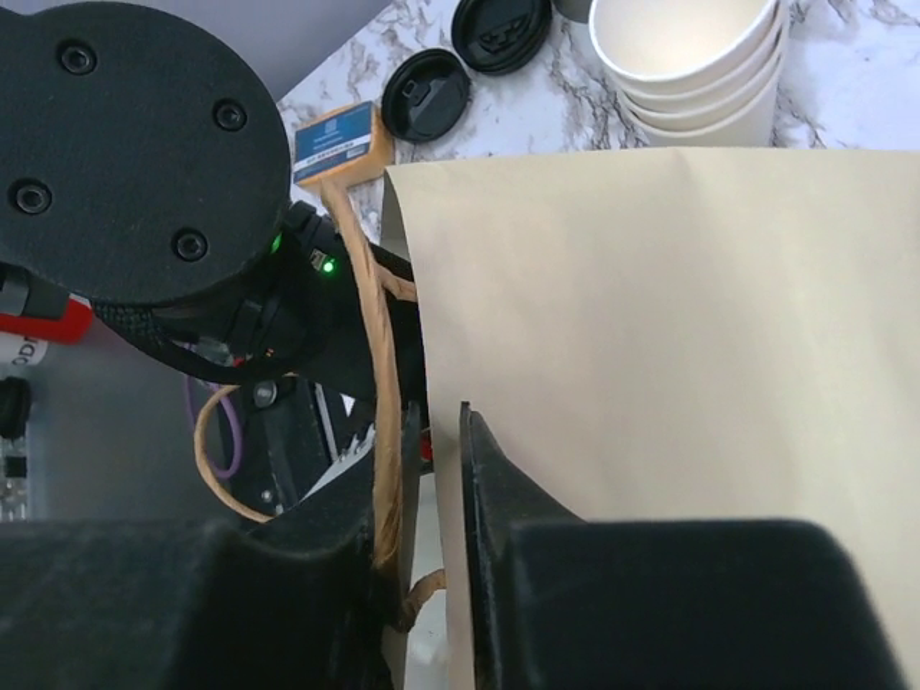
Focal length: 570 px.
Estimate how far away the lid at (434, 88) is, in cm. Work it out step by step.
Actual size ≈ 8.9 cm
Endpoints: (391, 132), (459, 64)
Size in the image = √((459 - 391)² + (132 - 64)²) = 96 px
Distance from the camera = focal length × actual size / size in the image = 570 × 8.9 / 96 = 52.8 cm
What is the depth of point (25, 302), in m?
0.17
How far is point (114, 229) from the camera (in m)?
0.11
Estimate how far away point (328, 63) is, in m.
0.64
